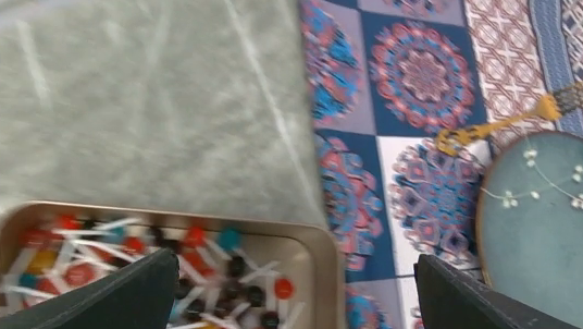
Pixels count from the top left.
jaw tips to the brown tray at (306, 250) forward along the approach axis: 4 in.
